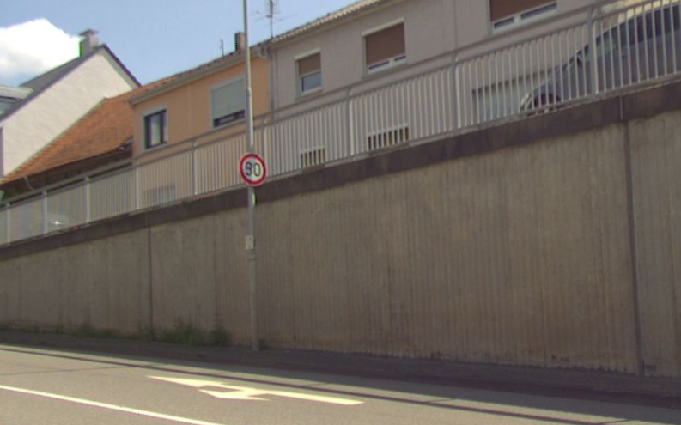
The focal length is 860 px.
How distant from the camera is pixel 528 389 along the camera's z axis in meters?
10.00

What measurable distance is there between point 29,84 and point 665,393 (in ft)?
165

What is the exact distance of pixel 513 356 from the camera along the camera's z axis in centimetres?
1157

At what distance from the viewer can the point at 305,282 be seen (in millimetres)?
15175

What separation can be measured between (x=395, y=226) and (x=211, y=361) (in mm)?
4264

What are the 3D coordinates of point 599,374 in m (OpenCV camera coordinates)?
(3.26, 1.98, 10.37)

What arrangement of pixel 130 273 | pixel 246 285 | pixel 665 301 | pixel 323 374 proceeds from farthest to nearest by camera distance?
pixel 130 273 > pixel 246 285 > pixel 323 374 > pixel 665 301

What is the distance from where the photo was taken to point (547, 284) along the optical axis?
11.2 meters

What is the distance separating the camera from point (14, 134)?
44357 mm

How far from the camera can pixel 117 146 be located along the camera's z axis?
118 ft

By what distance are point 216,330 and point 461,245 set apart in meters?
6.54

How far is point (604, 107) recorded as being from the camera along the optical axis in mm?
10543

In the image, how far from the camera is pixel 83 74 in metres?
47.1

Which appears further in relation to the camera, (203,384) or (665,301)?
(203,384)

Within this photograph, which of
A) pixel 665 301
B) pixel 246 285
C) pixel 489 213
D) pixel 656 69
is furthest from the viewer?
pixel 246 285

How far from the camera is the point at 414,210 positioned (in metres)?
13.2

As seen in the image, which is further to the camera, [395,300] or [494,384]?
[395,300]

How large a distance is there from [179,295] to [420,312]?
6.99 metres

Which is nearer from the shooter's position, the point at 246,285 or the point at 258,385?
the point at 258,385

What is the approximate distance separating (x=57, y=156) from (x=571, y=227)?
34.3 m

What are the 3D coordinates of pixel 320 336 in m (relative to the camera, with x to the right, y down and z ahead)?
(-0.31, 2.06, 14.75)

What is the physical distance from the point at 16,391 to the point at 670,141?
9.17m

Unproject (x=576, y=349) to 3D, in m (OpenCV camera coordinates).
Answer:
(3.08, 1.72, 10.78)
